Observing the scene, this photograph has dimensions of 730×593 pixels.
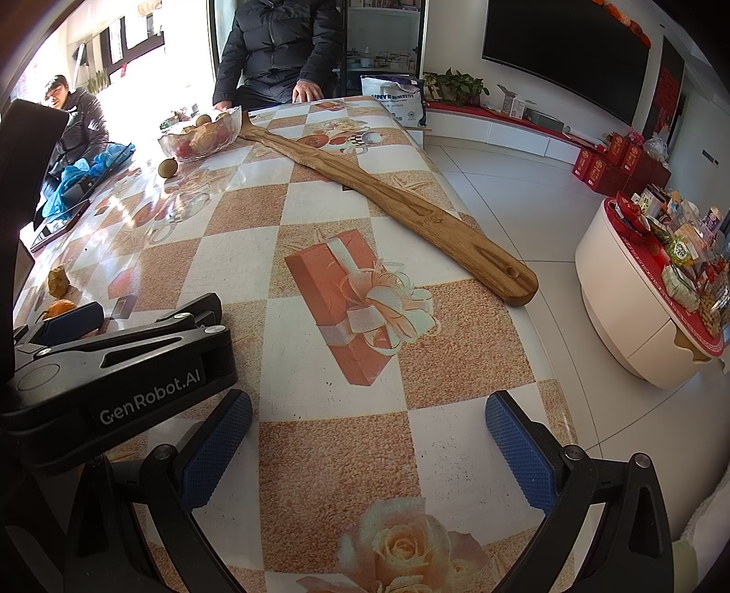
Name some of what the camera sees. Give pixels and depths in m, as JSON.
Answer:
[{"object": "floor", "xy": [524, 182], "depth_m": 1.392}]

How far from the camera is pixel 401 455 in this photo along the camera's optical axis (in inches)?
3.94

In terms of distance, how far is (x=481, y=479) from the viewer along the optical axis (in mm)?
91

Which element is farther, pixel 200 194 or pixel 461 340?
pixel 200 194

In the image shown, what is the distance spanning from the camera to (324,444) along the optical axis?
0.338 feet

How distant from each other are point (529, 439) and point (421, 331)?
0.074 meters

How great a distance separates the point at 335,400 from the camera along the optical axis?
114 mm

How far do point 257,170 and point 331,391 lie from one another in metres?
0.235

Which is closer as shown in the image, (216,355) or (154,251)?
(216,355)

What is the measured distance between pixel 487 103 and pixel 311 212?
7.254 ft

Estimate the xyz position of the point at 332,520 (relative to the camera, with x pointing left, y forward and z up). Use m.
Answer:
(0.013, 0.084, -0.078)

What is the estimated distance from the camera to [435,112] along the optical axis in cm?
142.0

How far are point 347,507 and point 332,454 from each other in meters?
0.023

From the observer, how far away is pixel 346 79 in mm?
1248

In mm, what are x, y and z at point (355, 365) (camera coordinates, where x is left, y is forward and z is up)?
(6, 124, -24)

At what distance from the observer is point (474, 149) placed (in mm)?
1601

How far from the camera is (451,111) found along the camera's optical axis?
1.411 m

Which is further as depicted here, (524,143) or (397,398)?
(524,143)
